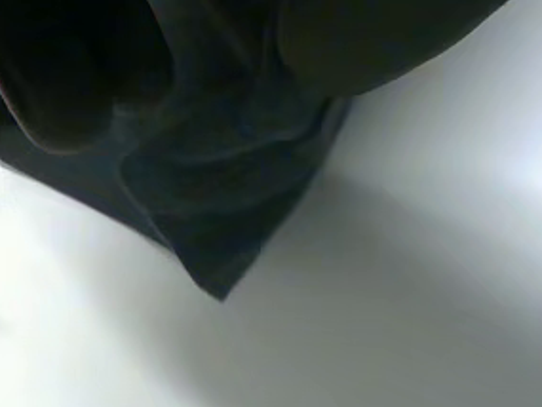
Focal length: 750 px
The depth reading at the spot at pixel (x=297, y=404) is twenty-three centimetres.
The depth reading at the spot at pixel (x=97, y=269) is twenty-eight centimetres.
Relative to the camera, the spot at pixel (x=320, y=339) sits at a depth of twenty-four centimetres.
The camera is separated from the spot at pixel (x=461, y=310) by twenty-three centimetres.
